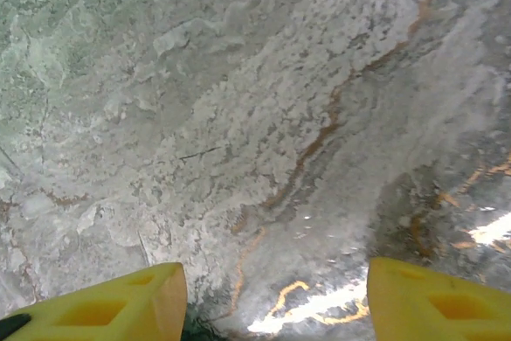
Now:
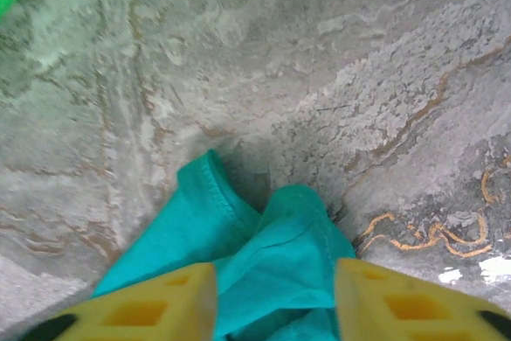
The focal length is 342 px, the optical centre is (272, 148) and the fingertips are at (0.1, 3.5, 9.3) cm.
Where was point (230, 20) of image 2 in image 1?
[44, 52]
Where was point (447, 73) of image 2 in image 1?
[338, 88]
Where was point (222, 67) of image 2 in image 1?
[52, 116]
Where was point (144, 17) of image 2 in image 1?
out of view
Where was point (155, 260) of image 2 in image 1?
out of view
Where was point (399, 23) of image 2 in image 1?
[258, 24]
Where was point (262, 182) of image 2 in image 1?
[138, 257]
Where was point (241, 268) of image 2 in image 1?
out of view
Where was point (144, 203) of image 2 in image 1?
[11, 293]
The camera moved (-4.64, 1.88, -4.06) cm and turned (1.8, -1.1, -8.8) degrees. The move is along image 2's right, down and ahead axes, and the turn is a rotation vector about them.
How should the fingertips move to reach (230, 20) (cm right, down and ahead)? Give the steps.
Same point in image 1: (44, 52)
Lens distortion: small
Without the rotation = (44, 52) rotated by (-1.8, 1.1, 8.8) degrees = (72, 32)
Shift in x = 72 - 230 = -158 px
Pixels from centre = 72 - 272 = -200 px
Depth = (focal length × move right - pixels from centre × move ahead) / shift = (342 × (-4.64) - (-200) × (-4.06)) / (-158) = (-1586.88 - 812) / (-158) = -2398.88 / (-158) = 15.2 cm
Right of the camera = (x - centre x) × depth / focal length = (230 - 272) × 15.2 / 342 = -1.9 cm
Down from the camera = (y - centre y) × depth / focal length = (20 - 148) × 15.2 / 342 = -5.7 cm
Offset = (right, down, depth) - fingertips = (-1.9, -5.7, 15.2) - (0.1, 3.5, 9.3) = (-2.0, -9.2, 5.9) cm
Between the fingers? no
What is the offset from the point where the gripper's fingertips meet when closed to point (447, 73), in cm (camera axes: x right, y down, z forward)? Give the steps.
Same point in image 1: (338, 88)
Lens distortion: small
Without the rotation = (338, 88) rotated by (-1.8, 1.1, 8.8) degrees = (352, 110)
Shift in x = 352 - 447 = -95 px
Pixels from centre = 352 - 272 = 80 px
Depth = (focal length × move right - pixels from centre × move ahead) / shift = (342 × (-4.64) - 80 × (-4.06)) / (-95) = (-1586.88 - (-324.8)) / (-95) = -1262.08 / (-95) = 13.3 cm
Right of the camera = (x - centre x) × depth / focal length = (447 - 272) × 13.3 / 342 = 6.8 cm
Down from the camera = (y - centre y) × depth / focal length = (73 - 148) × 13.3 / 342 = -2.9 cm
Offset = (right, down, depth) - fingertips = (6.8, -2.9, 13.3) - (0.1, 3.5, 9.3) = (6.7, -6.4, 4.0) cm
Between the fingers? no
